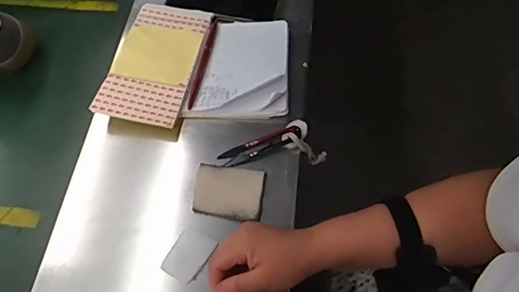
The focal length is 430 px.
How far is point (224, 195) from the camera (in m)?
0.486
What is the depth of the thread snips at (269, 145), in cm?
52.0
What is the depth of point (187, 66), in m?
0.555
